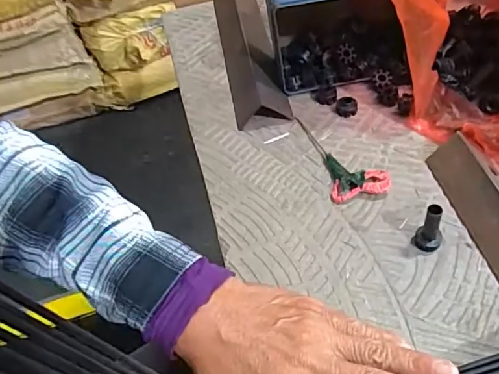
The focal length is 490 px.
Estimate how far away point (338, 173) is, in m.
0.392
